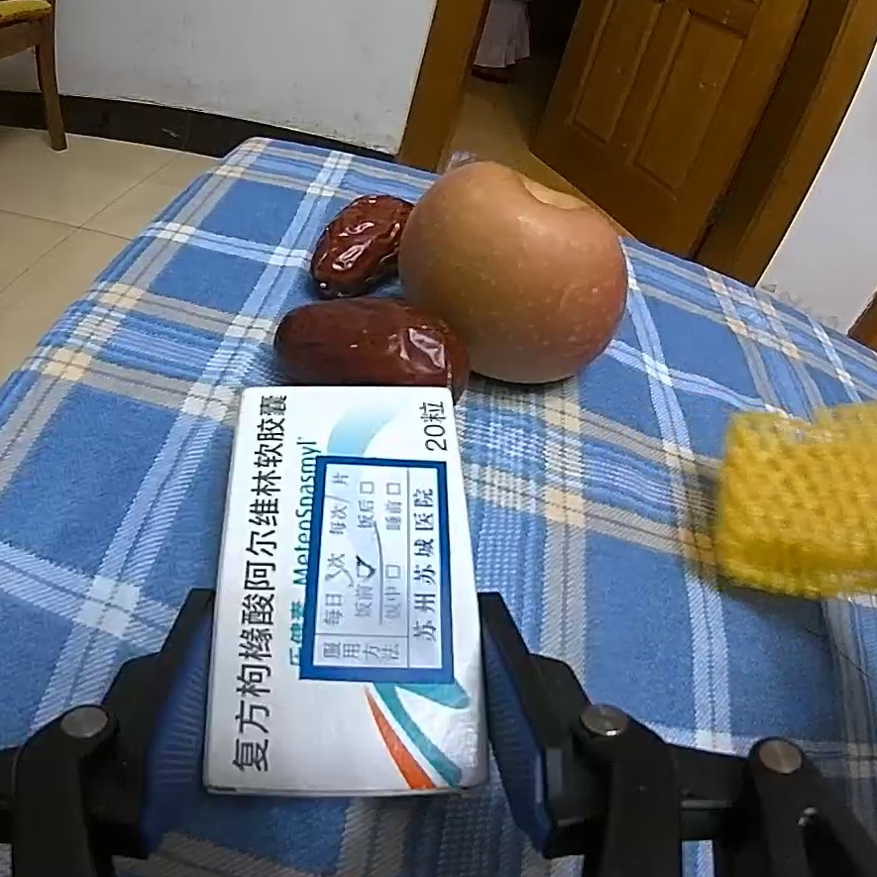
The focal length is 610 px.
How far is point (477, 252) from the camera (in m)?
0.16
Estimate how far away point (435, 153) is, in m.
1.36
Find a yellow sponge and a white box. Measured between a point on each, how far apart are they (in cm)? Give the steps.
Yellow sponge: pixel (820, 501), depth ≈ 13.2 cm
White box: pixel (347, 631), depth ≈ 10.6 cm
Gap in the image plane ≈ 13.1 cm
Depth gap = 13.2 − 10.6 = 2.6 cm
Straight-line distance = √(gap in the image plane² + depth gap²) = √(13.1² + 2.6²) = 13.4 cm
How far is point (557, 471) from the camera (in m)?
0.17
